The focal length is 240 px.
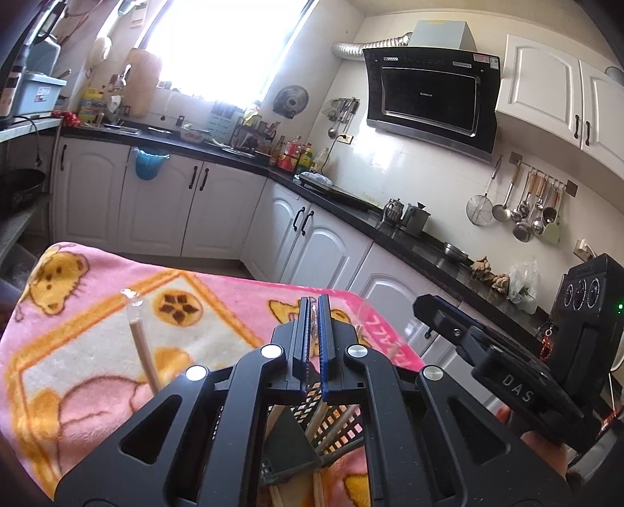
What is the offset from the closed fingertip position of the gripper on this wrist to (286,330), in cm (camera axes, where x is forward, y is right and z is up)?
(-3.8, -1.0, 0.2)

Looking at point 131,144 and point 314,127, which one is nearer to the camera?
point 131,144

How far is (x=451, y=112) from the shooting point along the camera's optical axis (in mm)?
973

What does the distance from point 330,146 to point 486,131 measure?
1.20 m

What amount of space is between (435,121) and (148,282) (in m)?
1.45

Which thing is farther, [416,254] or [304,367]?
[416,254]

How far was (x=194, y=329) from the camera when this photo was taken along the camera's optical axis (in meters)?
0.33

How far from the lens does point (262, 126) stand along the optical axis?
1.65 m

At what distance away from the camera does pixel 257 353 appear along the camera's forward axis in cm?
7.4

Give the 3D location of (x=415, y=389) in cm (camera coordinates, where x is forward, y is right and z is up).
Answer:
(6.2, 3.3, -4.5)

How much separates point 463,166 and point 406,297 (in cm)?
86.6

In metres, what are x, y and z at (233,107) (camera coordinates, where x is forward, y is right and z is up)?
(1.501, -0.581, 1.051)

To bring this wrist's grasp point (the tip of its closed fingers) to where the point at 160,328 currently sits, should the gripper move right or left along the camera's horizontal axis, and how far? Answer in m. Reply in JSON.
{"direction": "left", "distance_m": 0.228}

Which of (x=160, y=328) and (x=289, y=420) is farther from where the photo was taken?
(x=160, y=328)

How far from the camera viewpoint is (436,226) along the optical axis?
47.13 inches

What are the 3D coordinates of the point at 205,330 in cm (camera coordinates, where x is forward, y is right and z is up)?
(34.0, -16.8, -12.9)

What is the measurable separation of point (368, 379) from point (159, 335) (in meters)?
0.34

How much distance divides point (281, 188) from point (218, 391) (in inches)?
51.22

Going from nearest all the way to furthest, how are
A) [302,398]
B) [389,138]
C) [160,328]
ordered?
[302,398] → [160,328] → [389,138]

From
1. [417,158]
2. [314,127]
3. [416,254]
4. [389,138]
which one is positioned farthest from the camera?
[314,127]

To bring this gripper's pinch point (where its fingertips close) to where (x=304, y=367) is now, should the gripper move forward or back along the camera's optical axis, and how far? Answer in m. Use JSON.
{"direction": "back", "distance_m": 0.060}

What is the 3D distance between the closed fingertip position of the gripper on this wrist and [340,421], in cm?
15.1

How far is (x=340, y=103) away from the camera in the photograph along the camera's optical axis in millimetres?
1739

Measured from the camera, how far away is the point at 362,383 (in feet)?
0.22

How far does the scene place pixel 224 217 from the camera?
4.421ft

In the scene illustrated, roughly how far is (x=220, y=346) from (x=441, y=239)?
121.4 centimetres

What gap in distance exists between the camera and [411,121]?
120.9cm
